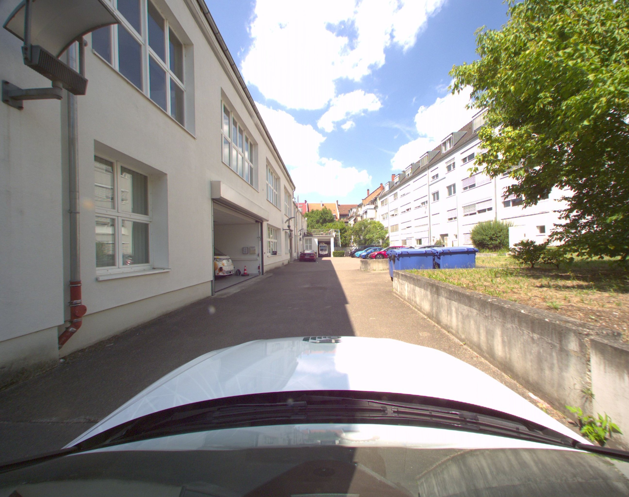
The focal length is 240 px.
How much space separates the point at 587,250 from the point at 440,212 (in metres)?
29.4

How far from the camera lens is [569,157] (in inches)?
148

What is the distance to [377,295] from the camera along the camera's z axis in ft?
22.9

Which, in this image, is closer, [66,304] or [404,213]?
[66,304]

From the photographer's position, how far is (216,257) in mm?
11693

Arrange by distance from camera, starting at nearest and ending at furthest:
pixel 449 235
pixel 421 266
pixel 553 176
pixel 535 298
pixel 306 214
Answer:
pixel 535 298, pixel 553 176, pixel 421 266, pixel 449 235, pixel 306 214

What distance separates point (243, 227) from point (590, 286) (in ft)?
45.1

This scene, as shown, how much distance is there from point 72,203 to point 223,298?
4.36 meters

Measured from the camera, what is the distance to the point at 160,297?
17.7ft

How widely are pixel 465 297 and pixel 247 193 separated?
10491mm

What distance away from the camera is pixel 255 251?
45.9 feet

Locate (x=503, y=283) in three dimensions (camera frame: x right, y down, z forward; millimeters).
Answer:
(3155, 611, 4025)

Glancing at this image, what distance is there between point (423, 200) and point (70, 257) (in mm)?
38385

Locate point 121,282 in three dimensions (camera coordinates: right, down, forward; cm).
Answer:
(-364, 65, 434)

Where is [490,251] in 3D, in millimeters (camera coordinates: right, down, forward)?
(12476, 276, 17141)

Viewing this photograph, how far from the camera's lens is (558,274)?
485 centimetres

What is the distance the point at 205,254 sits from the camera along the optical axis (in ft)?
24.3

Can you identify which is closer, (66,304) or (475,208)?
(66,304)

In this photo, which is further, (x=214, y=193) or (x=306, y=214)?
(x=306, y=214)

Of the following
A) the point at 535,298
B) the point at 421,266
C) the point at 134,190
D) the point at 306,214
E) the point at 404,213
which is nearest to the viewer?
the point at 535,298

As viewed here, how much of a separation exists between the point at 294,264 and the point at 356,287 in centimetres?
1443

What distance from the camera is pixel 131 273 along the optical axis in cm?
453

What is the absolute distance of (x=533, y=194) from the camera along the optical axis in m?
4.99
